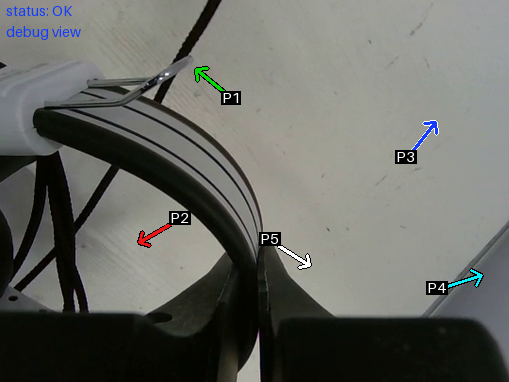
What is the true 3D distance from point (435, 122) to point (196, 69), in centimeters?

23.4

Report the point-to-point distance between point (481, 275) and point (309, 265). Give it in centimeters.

28.7

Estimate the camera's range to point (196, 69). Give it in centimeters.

25.7

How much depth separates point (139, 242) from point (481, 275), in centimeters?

19.9

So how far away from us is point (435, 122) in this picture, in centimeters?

35.1

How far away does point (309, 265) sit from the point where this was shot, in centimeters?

33.8

